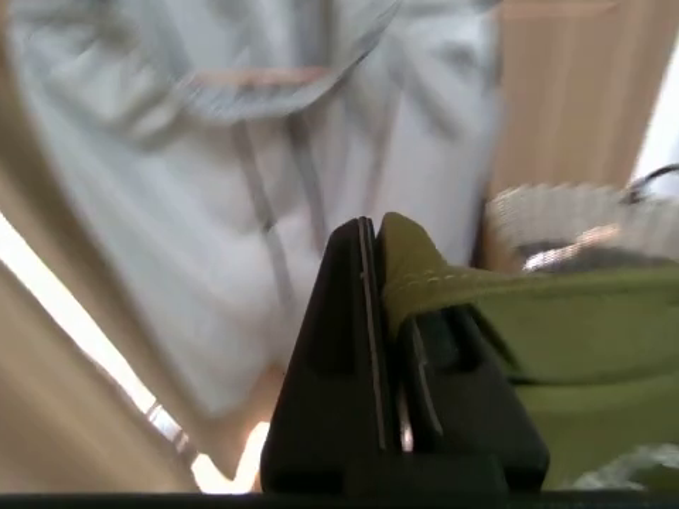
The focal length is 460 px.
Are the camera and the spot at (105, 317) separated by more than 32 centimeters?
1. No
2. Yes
2
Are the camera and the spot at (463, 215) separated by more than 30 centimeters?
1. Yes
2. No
1
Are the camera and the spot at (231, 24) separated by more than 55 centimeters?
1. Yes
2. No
2
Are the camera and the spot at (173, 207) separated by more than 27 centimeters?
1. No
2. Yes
2
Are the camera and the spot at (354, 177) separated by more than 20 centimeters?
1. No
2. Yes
2
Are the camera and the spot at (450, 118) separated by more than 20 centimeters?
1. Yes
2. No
1
